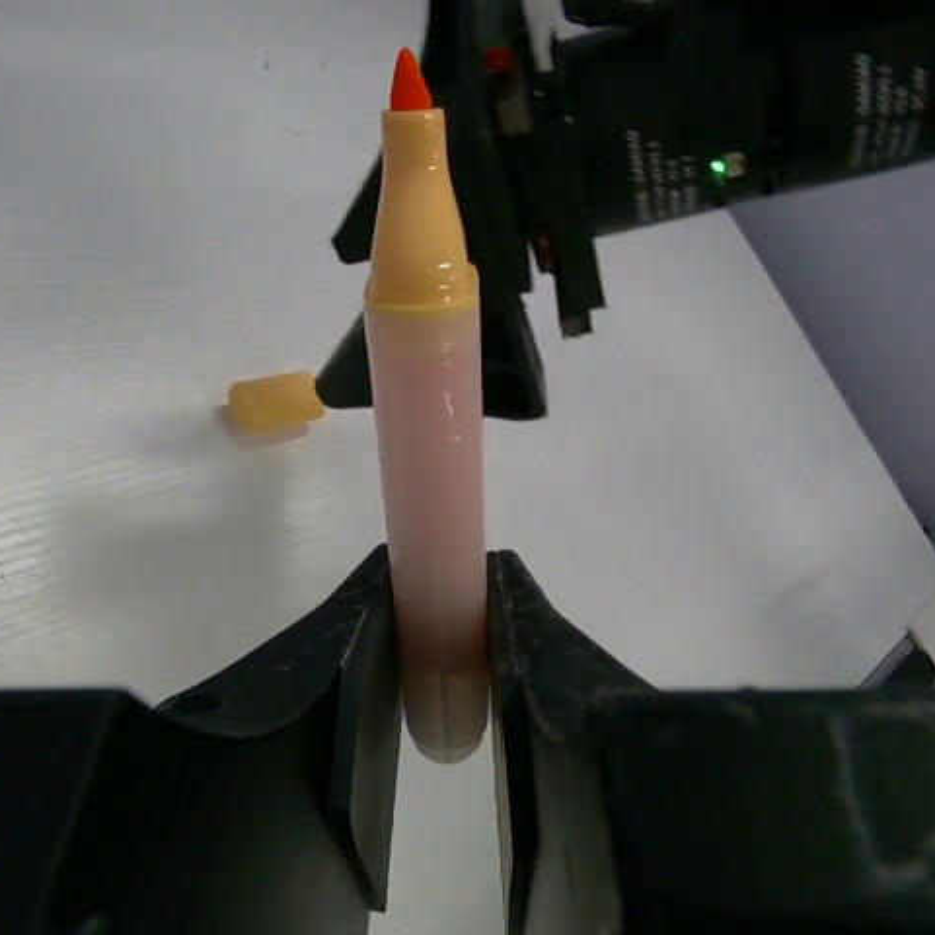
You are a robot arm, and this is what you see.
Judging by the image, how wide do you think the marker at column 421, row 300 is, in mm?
14

